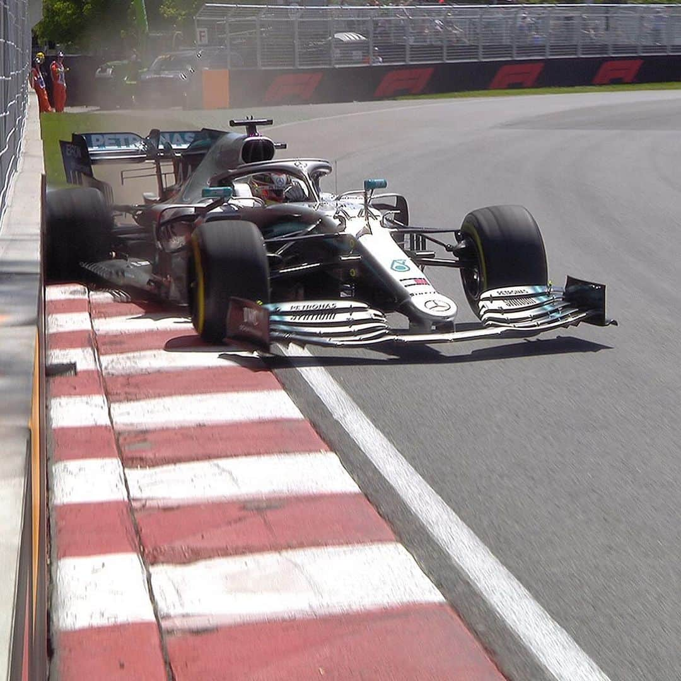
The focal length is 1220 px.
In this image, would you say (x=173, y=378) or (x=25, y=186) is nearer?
(x=173, y=378)

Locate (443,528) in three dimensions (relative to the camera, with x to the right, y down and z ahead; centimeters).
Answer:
(34, 61, 399)

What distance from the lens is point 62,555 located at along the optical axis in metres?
3.74

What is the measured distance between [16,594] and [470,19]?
33.4 meters

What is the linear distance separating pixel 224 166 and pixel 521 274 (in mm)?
2439

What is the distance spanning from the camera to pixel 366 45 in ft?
107

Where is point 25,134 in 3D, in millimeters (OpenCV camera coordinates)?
(-3765, -2461, 14633)

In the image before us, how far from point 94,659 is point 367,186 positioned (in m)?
4.19

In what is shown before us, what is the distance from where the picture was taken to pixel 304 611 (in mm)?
3410

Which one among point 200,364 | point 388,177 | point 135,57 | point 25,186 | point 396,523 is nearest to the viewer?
point 396,523

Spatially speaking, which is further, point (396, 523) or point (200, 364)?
point (200, 364)

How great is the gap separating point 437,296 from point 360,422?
1355 mm

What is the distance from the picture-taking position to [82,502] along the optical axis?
4.20 meters

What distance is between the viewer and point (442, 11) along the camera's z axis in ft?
120

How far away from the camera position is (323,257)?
22.6 ft

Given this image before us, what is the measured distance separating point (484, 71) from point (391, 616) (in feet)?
105

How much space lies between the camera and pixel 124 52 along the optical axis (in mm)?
66375

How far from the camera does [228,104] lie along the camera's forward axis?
29828 millimetres

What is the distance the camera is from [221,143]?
8.34 m

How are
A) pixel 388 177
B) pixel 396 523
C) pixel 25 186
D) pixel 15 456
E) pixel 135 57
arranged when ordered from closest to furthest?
pixel 15 456 → pixel 396 523 → pixel 25 186 → pixel 388 177 → pixel 135 57

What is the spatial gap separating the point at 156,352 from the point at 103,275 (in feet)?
6.28

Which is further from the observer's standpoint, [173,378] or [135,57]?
[135,57]

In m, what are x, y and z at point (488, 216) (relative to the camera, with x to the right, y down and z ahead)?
(0.85, -0.71, 7.00)
